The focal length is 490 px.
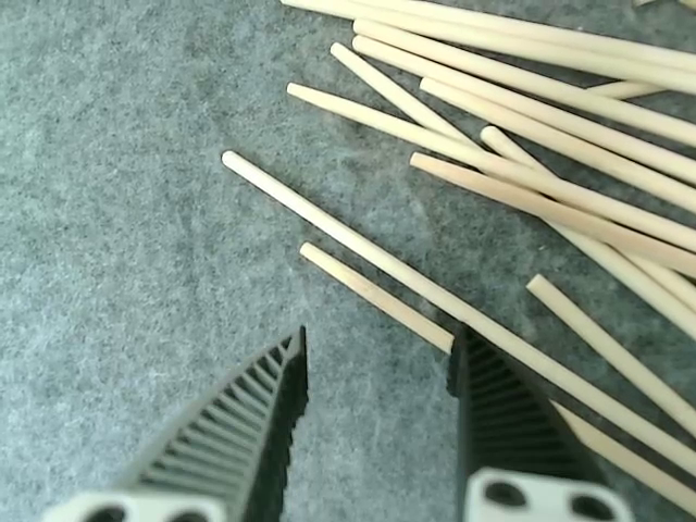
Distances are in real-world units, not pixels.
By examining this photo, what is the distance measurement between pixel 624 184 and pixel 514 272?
0.042 meters

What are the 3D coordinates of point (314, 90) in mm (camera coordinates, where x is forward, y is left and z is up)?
(175, 11, 61)

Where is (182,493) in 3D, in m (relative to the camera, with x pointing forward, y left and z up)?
(0.078, 0.026, -0.037)

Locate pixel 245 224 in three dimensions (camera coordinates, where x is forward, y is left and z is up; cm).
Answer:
(17.6, 3.6, 1.3)

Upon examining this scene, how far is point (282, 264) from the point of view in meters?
0.171

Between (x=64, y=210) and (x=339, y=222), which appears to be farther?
(x=64, y=210)

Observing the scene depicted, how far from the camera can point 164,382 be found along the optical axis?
176mm

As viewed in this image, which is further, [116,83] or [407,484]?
[116,83]

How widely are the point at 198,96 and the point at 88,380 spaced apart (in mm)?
114

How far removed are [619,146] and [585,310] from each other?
0.163 ft

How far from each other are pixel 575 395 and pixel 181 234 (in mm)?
142

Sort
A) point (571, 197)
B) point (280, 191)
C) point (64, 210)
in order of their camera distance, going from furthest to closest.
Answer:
point (64, 210) → point (280, 191) → point (571, 197)

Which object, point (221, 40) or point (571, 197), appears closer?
point (571, 197)

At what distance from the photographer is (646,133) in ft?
0.493

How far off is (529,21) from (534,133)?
4.0 cm

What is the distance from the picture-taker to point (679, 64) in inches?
5.76

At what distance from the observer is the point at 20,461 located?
0.611 ft

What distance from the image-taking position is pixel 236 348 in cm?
17.2

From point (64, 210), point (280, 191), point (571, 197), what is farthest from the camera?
point (64, 210)

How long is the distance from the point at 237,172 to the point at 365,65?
0.059 metres

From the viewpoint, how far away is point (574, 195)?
146 millimetres

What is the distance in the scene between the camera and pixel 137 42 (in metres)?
0.195

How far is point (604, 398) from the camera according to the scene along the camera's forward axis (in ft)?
0.463
